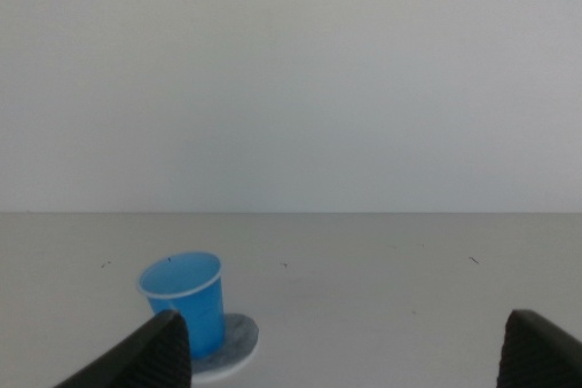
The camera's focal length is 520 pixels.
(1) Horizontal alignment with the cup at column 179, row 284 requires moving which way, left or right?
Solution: Left
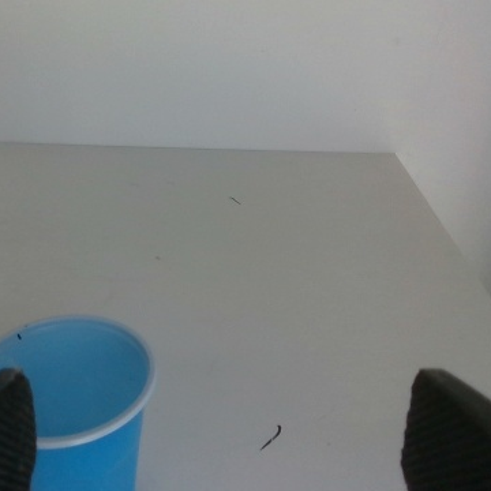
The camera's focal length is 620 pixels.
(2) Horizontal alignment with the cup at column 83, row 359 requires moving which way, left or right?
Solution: Left
